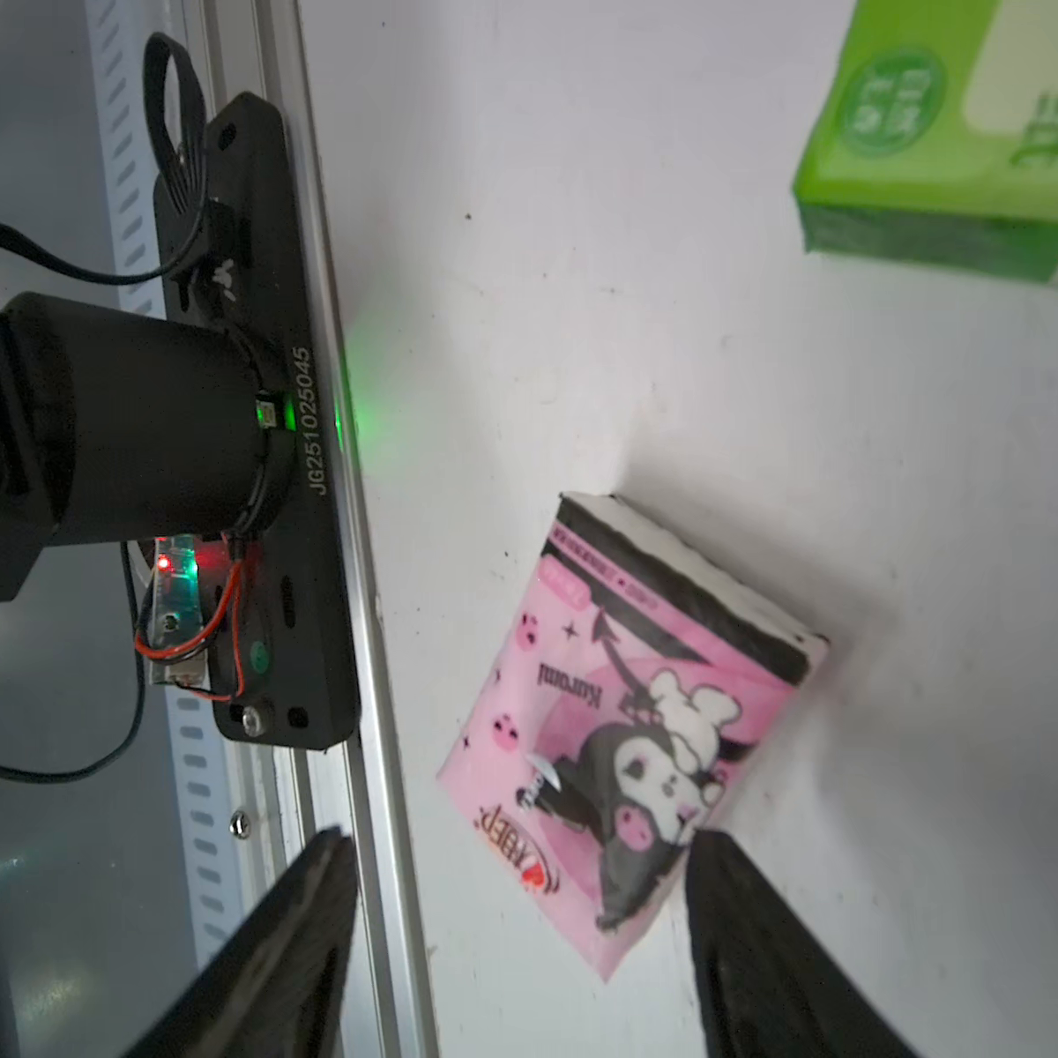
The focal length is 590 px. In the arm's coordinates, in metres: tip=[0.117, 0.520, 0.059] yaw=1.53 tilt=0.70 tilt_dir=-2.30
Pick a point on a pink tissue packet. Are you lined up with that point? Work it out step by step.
Pink tissue packet: at (629, 723)
Spot straight below the gripper: (571, 805)
Gap right in the image ≈ 0.011 m
Gap up in the image ≈ 0.017 m
Image right, in the arm's axes = (cos(yaw), sin(yaw)) = (cos(1.53), sin(1.53)) = (0.041, 0.999)
Image up, in the arm's axes = (-sin(yaw), cos(yaw)) = (-0.999, 0.041)
Move = gap right × image right + gap up × image up = 0.011 × (0.041, 0.999) + 0.017 × (-0.999, 0.041) = (-0.017, 0.012) m
Target = tip + move = (0.117, 0.520) + (-0.017, 0.012) = (0.100, 0.532) m
Length of the move = √((-0.017)² + 0.012²) = 0.021 m
Lined up (within 0.02 m)? 0.021 ≥ 0.02, so no
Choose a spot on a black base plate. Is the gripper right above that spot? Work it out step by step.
Black base plate: at (298, 413)
Spot straight below the gripper: (571, 805)
Gap right in the image ≈ -0.104 m
Gap up in the image ≈ 0.080 m
Image right, in the arm's axes = (cos(yaw), sin(yaw)) = (cos(1.53), sin(1.53)) = (0.041, 0.999)
Image up, in the arm's axes = (-sin(yaw), cos(yaw)) = (-0.999, 0.041)
Move = gap right × image right + gap up × image up = -0.104 × (0.041, 0.999) + 0.080 × (-0.999, 0.041) = (-0.084, -0.101) m
Target = tip + move = (0.117, 0.520) + (-0.084, -0.101) = (0.033, 0.419) m
Length of the move = √((-0.084)² + (-0.101)²) = 0.131 m
Lined up (within 0.02 m)? 0.131 ≥ 0.02, so no
